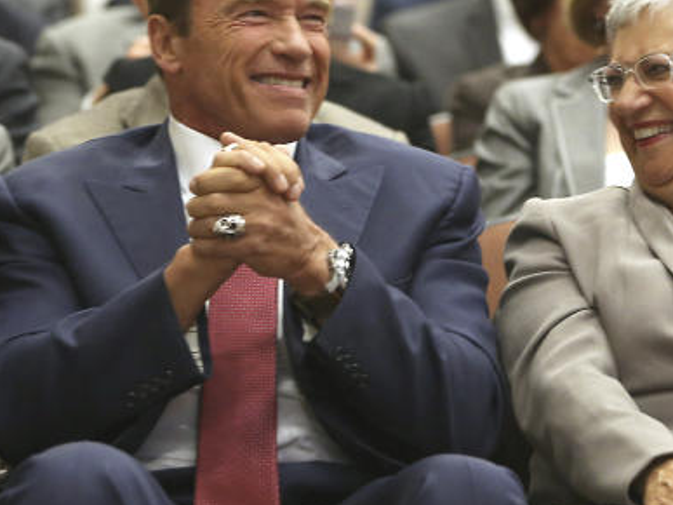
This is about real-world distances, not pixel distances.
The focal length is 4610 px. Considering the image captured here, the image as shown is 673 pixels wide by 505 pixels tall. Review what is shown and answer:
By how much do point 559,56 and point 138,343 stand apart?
3.14 m

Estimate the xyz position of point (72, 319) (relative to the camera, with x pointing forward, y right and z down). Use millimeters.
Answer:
(5705, -327, 83)

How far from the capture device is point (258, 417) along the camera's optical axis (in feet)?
18.9

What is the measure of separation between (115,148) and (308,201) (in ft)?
1.16

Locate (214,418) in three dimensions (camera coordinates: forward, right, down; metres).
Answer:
(5.77, -0.15, 0.21)

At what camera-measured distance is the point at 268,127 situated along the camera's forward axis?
239 inches

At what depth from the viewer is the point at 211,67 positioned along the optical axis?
613 cm

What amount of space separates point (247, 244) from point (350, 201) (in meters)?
0.61

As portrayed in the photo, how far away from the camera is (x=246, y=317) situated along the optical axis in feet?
19.2

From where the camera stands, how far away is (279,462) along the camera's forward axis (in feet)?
19.1

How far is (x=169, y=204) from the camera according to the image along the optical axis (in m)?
6.06

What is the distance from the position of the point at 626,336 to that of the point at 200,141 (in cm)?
66

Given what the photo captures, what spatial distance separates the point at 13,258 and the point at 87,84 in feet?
12.0

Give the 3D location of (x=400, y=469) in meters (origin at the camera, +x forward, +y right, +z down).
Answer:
(5.77, 0.08, 0.27)

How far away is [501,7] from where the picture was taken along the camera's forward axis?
35.5 feet

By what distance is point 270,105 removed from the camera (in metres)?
6.07

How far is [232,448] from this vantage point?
5.74 m

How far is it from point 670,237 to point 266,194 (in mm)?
769
